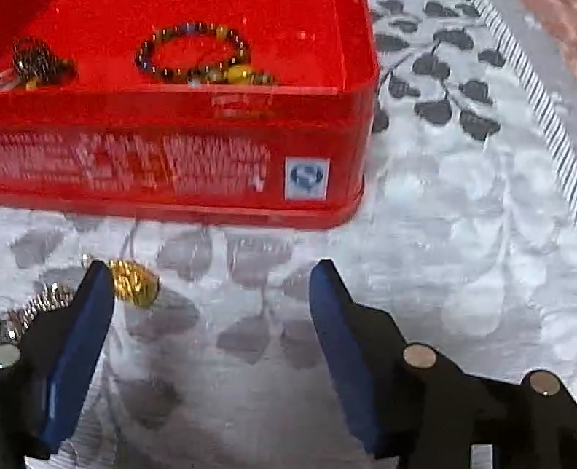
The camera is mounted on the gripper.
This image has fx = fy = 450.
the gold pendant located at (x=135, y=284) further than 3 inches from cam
Yes
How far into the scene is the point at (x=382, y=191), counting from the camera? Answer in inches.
About 7 inches
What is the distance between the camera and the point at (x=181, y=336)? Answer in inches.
About 6 inches
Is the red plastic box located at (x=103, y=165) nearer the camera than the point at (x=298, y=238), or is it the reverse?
The red plastic box located at (x=103, y=165)
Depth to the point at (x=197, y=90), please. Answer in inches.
About 5 inches
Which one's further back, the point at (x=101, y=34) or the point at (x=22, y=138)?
The point at (x=101, y=34)
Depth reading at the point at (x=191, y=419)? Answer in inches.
About 5 inches
